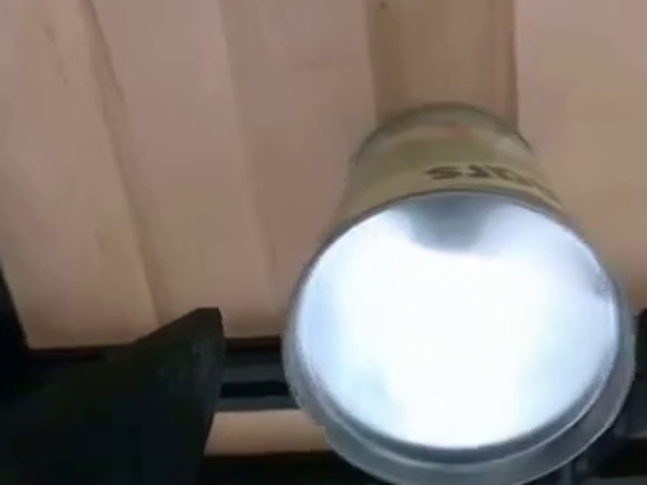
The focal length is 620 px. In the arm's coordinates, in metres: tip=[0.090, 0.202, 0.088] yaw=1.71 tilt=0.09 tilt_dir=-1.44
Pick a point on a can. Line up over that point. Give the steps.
Can: at (459, 341)
Where the gripper would land: (441, 295)
Gap right in the picture: about 0.005 m
Gap up in the picture: about -0.011 m
Picture right, in the arm's axes = (cos(yaw), sin(yaw)) = (cos(1.71), sin(1.71)) = (-0.139, 0.990)
Picture up, in the arm's axes = (-sin(yaw), cos(yaw)) = (-0.990, -0.139)
Move = gap right * picture right + gap up * picture up = 0.005 * (-0.139, 0.990) + (-0.011) * (-0.990, -0.139) = (0.010, 0.006) m
Goal = tip + move = (0.090, 0.202) + (0.010, 0.006) = (0.100, 0.208) m
Distance to move = sqrt(0.010^2 + 0.006^2) = 0.012 m
Already lined up (within 0.02 m)? 0.012 < 0.02, so yes
